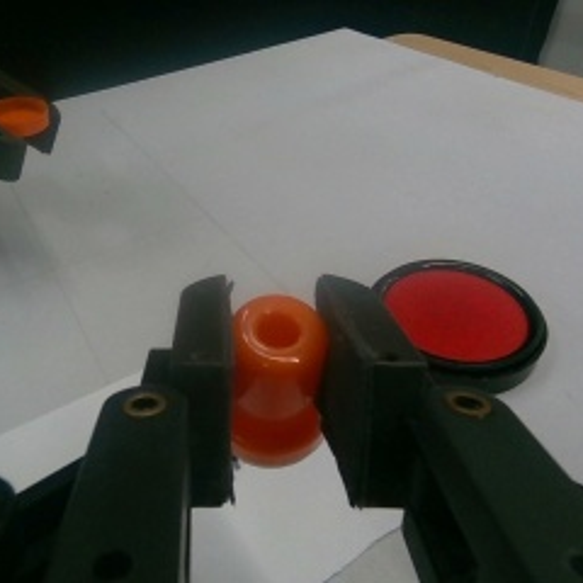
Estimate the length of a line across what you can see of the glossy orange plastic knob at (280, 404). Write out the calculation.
True size ≈ 3.1 cm
Opposite edges: (280, 297), (280, 465)
Size in pixels = 465 − 297 = 168 px
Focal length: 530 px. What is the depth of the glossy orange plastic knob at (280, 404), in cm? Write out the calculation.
Distance = focal length × true size / size in pixels = 530 × 3.1 / 168 = 9.8 cm
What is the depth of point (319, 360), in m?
0.091
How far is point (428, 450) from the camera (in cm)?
6.7
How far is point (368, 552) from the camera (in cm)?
15.8
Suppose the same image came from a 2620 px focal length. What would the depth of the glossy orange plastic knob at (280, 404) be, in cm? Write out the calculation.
Distance = focal length × true size / size in pixels = 2620 × 3.1 / 168 = 48.3 cm
